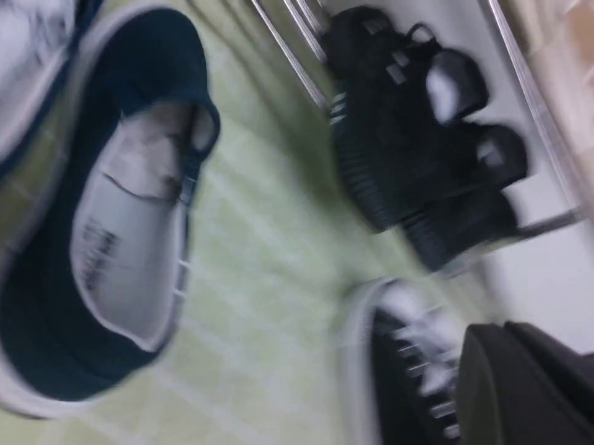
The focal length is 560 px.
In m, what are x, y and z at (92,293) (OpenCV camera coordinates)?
(-0.099, 0.034, 0.268)

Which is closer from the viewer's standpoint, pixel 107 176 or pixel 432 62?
pixel 107 176

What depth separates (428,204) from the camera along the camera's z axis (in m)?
0.482

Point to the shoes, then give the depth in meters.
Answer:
(417, 142), 0.469 meters

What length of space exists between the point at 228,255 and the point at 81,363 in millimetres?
200

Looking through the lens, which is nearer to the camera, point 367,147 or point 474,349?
point 474,349

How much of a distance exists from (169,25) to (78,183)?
13.8cm

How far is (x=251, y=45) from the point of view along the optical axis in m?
0.568

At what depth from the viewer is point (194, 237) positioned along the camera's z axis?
375 mm

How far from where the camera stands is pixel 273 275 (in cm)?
43.8

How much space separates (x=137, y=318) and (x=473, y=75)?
0.348 metres

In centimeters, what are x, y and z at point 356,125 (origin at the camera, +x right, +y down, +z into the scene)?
(5.0, -8.3, 47.9)

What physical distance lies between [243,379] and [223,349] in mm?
25

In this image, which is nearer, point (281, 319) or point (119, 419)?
point (119, 419)

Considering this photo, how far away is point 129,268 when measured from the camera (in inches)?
11.51

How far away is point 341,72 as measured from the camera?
501 millimetres

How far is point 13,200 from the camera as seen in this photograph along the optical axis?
0.272 meters

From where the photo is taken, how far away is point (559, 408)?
89 mm
